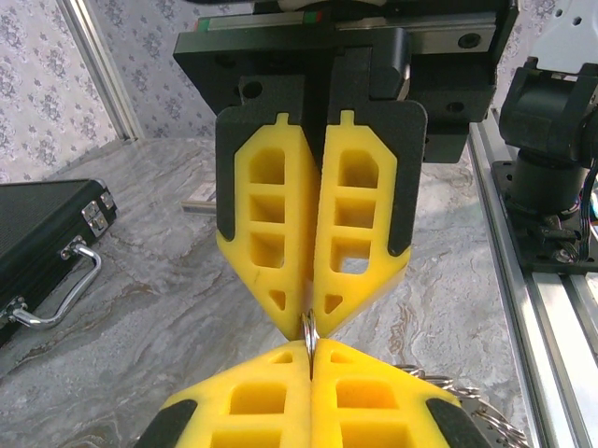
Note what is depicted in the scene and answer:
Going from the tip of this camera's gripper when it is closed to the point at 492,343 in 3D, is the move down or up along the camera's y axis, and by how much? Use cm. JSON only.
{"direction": "down", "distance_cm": 5.7}

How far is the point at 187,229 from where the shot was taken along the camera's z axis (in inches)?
18.28

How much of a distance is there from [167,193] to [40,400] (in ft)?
1.05

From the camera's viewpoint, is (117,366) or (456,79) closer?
(456,79)

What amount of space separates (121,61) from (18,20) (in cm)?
17.6

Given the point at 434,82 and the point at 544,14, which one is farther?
the point at 544,14

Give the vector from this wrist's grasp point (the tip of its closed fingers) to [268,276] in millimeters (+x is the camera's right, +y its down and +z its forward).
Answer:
(-11, -20, 12)

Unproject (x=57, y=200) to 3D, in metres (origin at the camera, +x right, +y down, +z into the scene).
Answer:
(-0.294, -0.029, 0.433)

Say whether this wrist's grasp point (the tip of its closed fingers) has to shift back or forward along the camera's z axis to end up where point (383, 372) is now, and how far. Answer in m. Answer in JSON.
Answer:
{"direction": "back", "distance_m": 0.020}

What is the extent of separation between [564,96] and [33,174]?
31.02 inches

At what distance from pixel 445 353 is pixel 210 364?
0.611 ft

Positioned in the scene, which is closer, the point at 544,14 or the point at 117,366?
the point at 117,366

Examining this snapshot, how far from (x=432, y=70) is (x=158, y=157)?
2.075 feet

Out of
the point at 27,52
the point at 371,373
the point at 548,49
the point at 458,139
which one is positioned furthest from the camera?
the point at 27,52

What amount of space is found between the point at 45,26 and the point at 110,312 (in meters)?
0.61

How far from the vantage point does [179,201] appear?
20.70 inches

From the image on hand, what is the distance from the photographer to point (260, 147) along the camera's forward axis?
10.4 centimetres

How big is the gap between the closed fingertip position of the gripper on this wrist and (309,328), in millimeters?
11

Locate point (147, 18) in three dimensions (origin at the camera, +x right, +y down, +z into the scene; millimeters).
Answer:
(-299, -395, 693)

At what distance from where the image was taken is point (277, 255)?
11.6cm

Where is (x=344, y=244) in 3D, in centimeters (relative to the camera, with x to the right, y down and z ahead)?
(1.1, 0.5, 10.3)

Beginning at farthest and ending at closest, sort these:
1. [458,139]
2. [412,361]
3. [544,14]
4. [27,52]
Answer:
1. [27,52]
2. [544,14]
3. [412,361]
4. [458,139]

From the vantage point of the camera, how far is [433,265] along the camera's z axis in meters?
0.36

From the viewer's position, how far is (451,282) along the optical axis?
336 millimetres

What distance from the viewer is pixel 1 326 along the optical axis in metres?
0.33

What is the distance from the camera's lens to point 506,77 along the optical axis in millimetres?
603

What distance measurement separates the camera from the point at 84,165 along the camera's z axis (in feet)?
2.26
